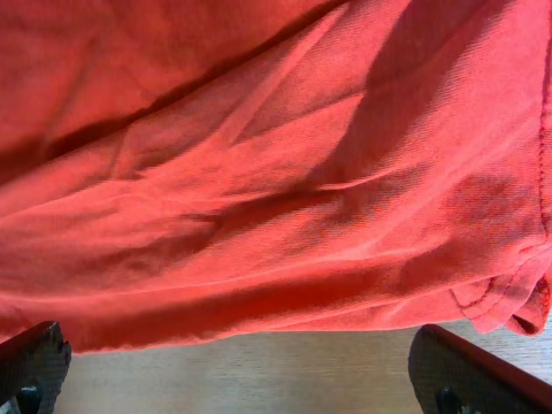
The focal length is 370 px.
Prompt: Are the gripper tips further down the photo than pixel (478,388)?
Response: no

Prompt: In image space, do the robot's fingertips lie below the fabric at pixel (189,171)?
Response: yes

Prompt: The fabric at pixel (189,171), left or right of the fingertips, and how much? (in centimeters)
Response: 2.3 left

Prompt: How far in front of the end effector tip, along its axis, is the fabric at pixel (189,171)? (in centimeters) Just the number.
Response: 9.1

